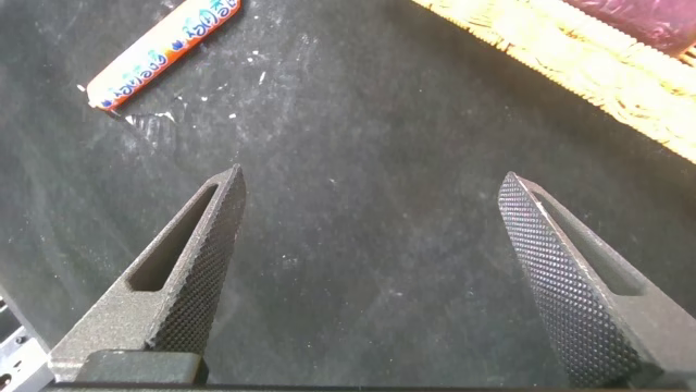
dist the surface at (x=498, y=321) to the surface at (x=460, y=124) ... 5 inches.
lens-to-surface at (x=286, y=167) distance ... 11 inches.
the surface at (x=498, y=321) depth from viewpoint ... 9 inches.
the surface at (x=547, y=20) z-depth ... 7 inches.
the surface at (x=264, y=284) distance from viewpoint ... 11 inches.
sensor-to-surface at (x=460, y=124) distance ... 10 inches.
